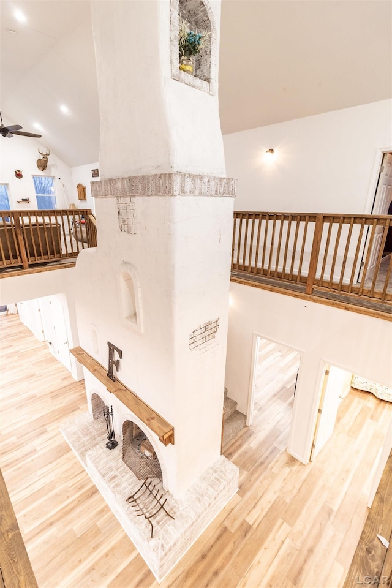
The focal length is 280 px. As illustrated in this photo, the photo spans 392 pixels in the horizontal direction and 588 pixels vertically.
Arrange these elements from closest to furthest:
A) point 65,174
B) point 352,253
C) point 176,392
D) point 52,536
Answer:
1. point 176,392
2. point 52,536
3. point 352,253
4. point 65,174

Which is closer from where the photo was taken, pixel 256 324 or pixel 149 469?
pixel 149 469

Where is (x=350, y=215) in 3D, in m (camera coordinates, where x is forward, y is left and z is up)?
(3.24, -1.80, 0.92)

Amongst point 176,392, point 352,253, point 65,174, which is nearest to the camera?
point 176,392

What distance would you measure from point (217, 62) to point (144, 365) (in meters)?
3.20

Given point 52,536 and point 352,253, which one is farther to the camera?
point 352,253

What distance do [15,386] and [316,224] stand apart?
275 inches

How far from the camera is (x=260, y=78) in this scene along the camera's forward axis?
4227 mm

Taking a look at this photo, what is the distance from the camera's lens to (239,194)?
592 cm

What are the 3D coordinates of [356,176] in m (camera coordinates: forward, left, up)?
(4.36, -2.52, 1.85)

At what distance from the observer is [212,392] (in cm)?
342

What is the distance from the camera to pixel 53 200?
10.1m

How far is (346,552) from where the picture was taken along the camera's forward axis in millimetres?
3418

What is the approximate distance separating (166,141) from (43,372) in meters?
6.57

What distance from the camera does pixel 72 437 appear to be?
187 inches

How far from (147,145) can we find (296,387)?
401cm

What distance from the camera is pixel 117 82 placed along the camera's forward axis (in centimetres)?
263

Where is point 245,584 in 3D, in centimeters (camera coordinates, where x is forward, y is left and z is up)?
(313, -56, -327)

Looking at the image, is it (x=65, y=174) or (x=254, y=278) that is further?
(x=65, y=174)

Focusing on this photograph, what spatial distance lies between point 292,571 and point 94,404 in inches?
143

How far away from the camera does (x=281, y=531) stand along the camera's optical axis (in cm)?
364

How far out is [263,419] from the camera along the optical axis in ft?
18.2

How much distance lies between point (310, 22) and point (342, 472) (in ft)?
20.3
